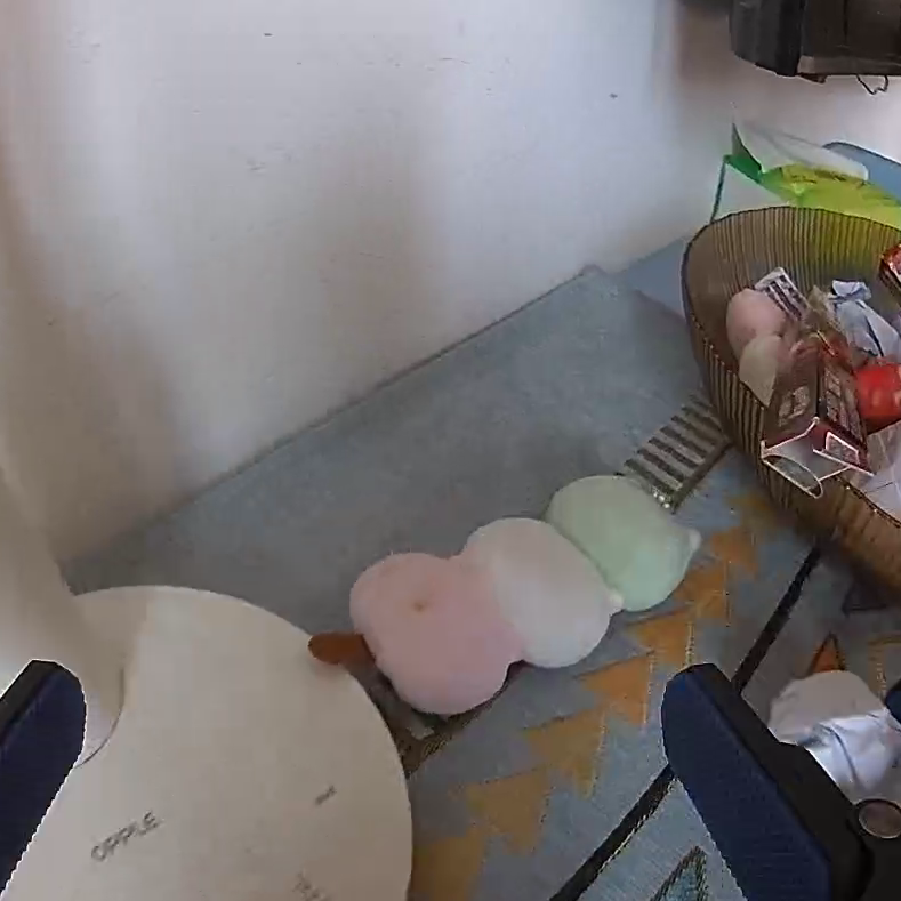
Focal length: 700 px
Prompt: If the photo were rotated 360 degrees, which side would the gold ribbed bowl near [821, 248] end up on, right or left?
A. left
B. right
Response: B.

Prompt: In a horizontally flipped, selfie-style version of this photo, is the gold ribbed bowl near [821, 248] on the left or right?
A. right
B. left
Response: B.

